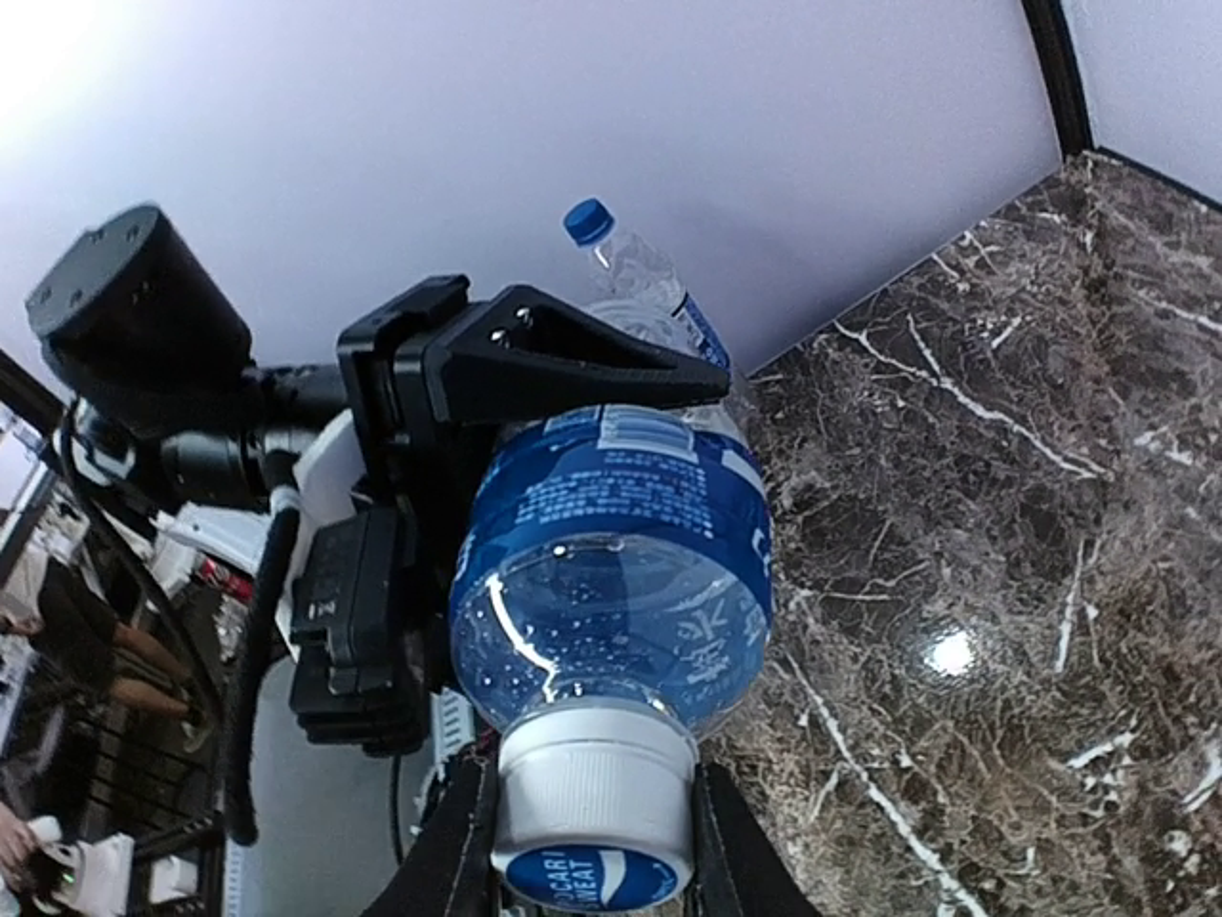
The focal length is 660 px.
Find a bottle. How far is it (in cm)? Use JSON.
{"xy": [613, 593], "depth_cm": 11.3}
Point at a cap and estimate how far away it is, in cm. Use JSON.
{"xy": [596, 772], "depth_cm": 8.1}
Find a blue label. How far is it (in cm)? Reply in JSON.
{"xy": [569, 877], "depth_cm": 7.6}
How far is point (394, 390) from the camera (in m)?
0.167
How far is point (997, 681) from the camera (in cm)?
30.9
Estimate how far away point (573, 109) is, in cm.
45.6
